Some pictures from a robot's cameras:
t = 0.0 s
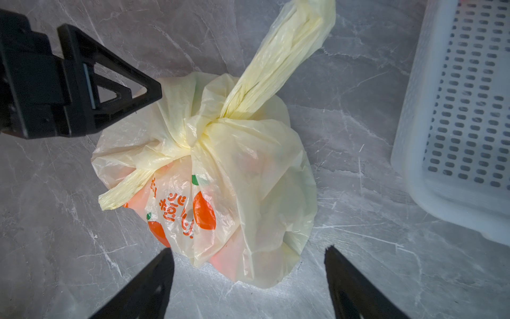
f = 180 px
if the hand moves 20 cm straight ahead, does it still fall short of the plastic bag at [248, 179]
no
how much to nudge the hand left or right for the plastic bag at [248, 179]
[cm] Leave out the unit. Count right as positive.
0.1
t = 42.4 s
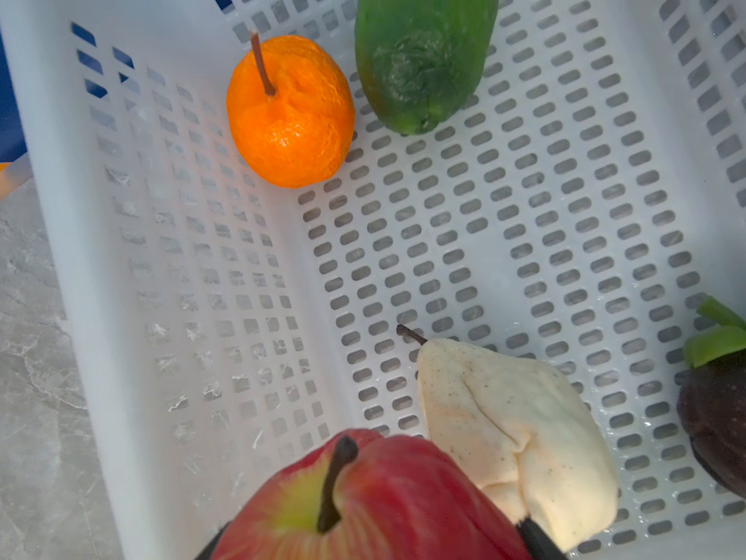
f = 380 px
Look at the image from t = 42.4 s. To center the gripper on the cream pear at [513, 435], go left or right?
right
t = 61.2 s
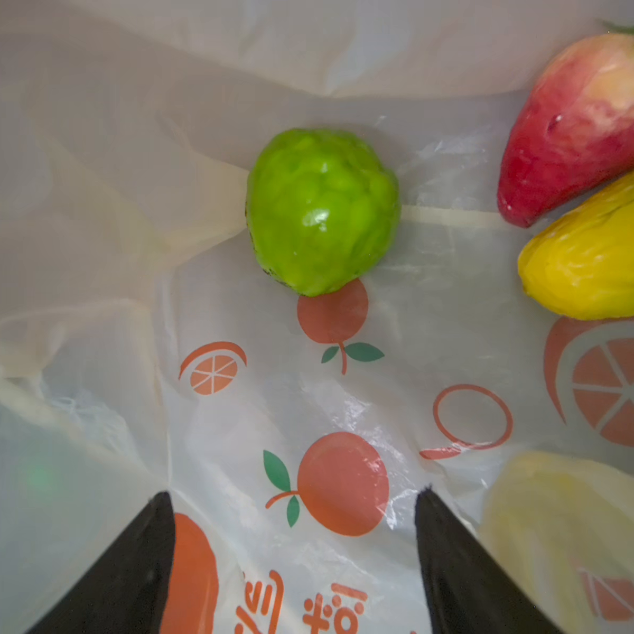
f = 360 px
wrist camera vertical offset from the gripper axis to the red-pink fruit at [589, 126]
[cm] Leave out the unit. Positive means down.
-8.4
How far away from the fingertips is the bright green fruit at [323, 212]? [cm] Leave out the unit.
11.3
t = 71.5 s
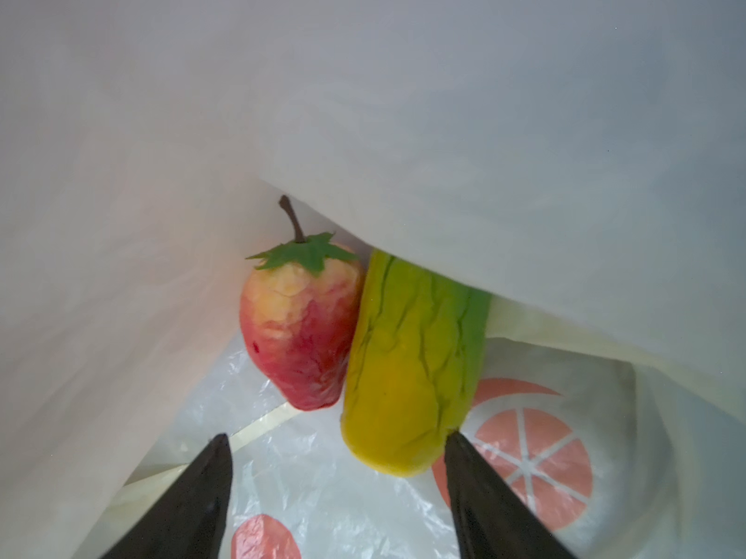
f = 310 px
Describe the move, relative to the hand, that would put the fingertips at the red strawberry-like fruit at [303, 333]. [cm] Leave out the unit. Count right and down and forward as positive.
(-1.2, -1.2, 3.8)
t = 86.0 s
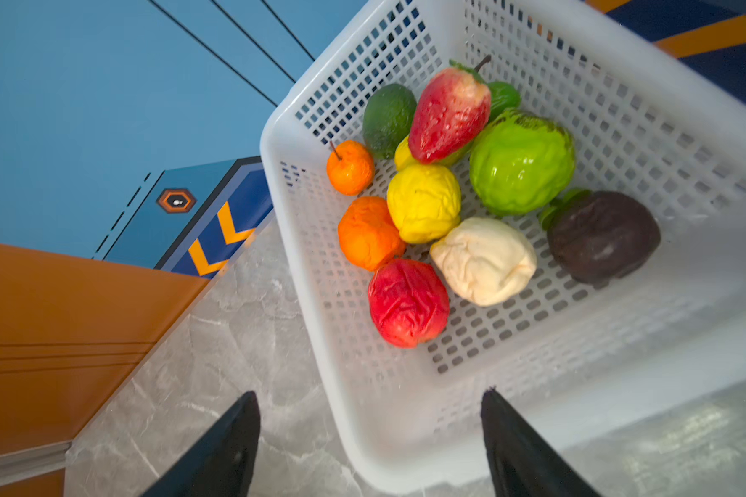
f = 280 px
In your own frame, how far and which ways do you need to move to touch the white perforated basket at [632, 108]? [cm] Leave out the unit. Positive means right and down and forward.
(15.5, -7.9, 11.8)
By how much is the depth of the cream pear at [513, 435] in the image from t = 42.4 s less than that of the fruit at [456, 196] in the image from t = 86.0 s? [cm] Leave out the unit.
12.4
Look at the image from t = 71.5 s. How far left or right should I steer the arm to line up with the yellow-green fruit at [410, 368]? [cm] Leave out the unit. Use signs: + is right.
2.6
